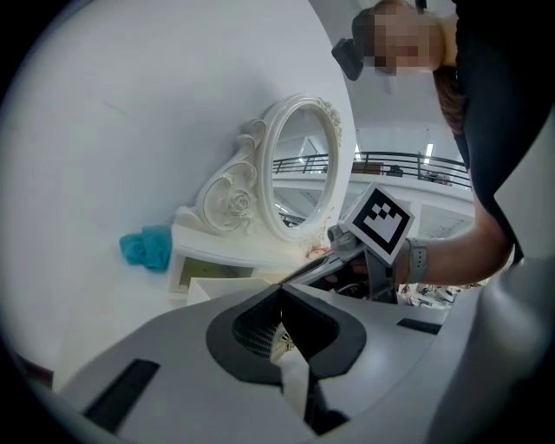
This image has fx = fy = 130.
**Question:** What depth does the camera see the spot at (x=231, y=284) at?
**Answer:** It's about 198 millimeters away.

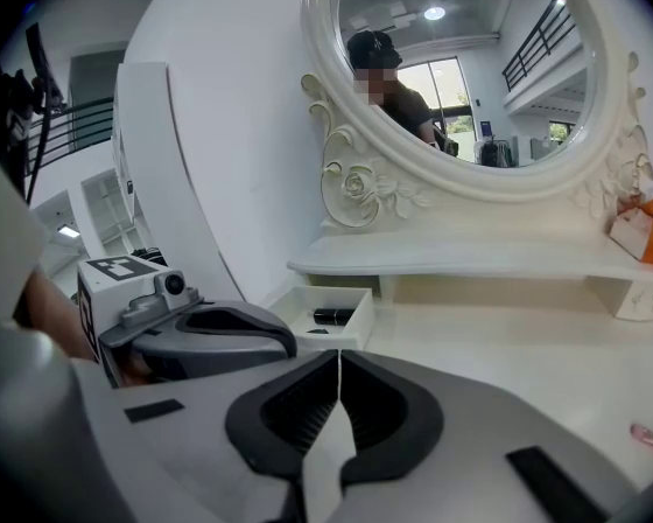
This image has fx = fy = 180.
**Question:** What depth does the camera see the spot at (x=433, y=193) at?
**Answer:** It's about 243 millimeters away.

